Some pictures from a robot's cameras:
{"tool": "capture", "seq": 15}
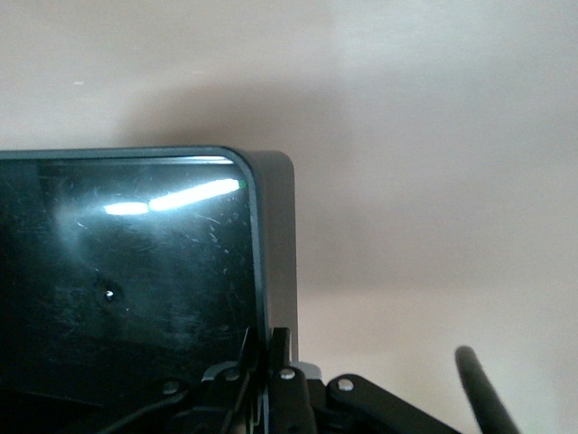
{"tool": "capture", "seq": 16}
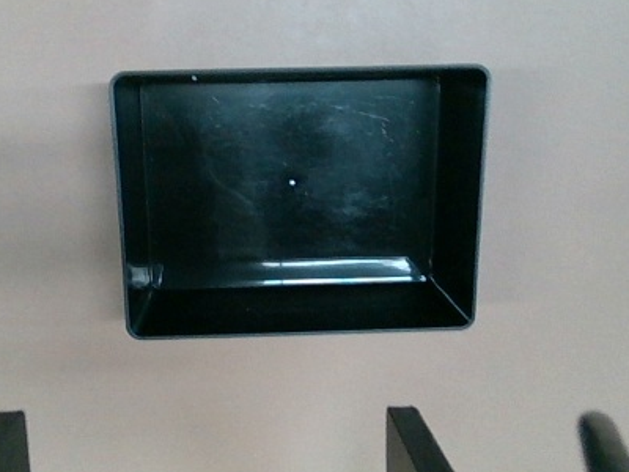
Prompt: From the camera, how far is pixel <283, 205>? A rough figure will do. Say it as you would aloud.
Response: Sixty-four centimetres.

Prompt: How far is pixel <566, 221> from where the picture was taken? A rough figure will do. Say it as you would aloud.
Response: Sixty-eight centimetres.

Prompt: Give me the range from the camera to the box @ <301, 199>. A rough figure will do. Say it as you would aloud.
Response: Sixty-four centimetres.

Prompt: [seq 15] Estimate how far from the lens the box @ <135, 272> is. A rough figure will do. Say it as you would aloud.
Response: Twenty-seven centimetres.

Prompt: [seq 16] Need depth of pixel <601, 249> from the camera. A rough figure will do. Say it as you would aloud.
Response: Sixty-nine centimetres.

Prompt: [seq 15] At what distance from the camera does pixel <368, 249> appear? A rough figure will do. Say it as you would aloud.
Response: Forty-four centimetres.

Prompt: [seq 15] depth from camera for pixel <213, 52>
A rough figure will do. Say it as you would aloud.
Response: Thirty-six centimetres.

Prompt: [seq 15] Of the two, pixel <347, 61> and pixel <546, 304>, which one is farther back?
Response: Pixel <546, 304>.

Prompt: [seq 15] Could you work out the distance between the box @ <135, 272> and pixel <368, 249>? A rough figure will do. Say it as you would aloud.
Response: Twenty-seven centimetres.

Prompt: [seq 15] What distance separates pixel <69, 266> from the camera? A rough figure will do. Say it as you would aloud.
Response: Twenty-eight centimetres.

